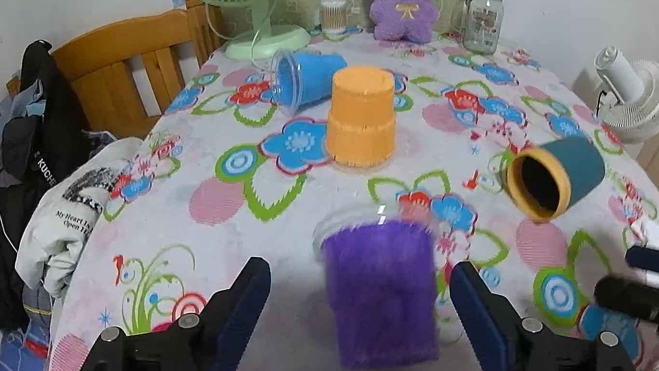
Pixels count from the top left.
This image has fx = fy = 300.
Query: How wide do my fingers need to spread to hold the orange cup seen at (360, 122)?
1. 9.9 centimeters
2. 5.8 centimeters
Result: 2.
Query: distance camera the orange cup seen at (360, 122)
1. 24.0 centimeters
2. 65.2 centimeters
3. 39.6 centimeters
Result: 1.
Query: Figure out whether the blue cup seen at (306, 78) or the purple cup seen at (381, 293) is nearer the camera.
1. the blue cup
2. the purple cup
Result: 2.
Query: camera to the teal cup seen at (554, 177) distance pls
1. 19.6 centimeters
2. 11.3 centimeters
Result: 1.
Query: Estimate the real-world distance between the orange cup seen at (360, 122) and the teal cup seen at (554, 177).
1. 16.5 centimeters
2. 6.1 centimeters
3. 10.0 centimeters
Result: 1.
